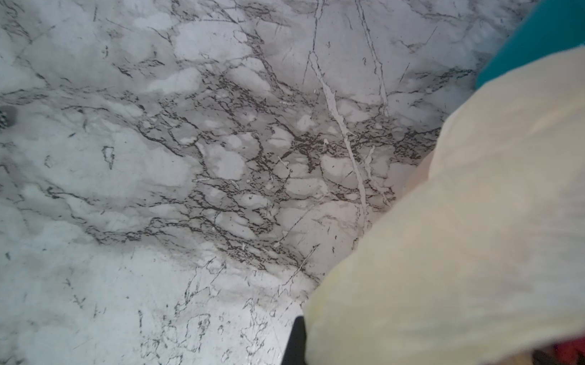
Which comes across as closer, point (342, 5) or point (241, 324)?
point (241, 324)

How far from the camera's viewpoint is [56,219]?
0.165 metres

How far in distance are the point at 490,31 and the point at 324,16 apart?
162 millimetres

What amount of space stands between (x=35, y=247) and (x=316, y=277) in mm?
188

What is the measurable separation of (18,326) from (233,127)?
0.180m

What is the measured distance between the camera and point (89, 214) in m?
0.168

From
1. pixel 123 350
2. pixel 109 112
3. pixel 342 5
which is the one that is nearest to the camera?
pixel 123 350

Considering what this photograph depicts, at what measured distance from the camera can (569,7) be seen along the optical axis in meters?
0.122

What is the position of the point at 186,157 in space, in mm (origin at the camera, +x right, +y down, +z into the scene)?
(-77, -17, 180)

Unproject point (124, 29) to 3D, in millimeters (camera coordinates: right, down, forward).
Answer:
(-124, -106, 189)

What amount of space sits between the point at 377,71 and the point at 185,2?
0.163 m

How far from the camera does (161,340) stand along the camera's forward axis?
0.161 metres

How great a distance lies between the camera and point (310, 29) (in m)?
0.206

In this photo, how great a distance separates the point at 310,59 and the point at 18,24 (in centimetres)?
20.7

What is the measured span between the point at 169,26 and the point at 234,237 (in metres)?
0.159

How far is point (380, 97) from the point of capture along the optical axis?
0.204 metres

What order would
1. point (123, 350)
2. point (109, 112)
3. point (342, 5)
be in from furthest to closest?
point (342, 5) > point (109, 112) > point (123, 350)

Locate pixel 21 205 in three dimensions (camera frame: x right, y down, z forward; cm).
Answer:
(-17.7, 1.5, 16.4)

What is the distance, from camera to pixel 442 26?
0.728 ft

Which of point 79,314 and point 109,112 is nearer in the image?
point 79,314

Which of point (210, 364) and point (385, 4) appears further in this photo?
point (385, 4)

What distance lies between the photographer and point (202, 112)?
0.186 metres

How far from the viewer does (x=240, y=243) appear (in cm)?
17.5
